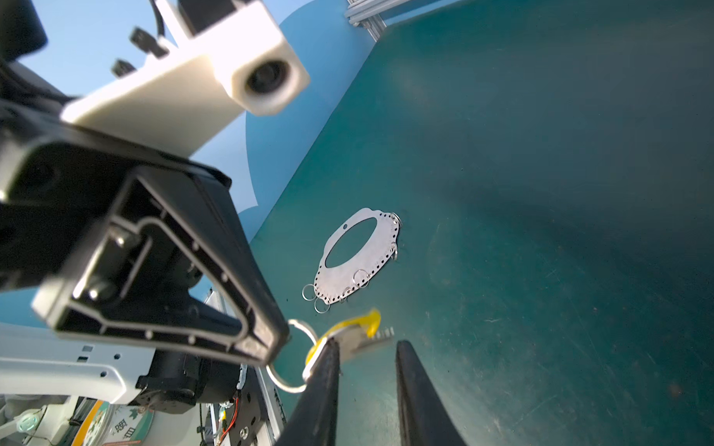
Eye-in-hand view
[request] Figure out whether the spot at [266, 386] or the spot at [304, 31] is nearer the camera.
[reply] the spot at [266, 386]
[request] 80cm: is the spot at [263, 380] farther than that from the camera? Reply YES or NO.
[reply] NO
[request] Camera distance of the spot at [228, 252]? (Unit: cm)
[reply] around 10.3cm
